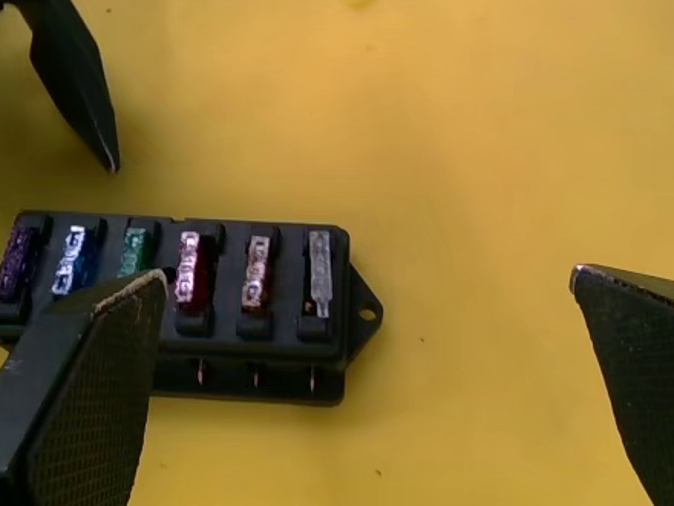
pixel (380,259) observed depth: 18.8 centimeters
which nearer pixel (98,157) vs the small fuses at (190,272): the small fuses at (190,272)
real distance the small fuses at (190,272) to pixel (43,232): 4.7 centimeters
range to pixel (29,359): 6.6 centimeters
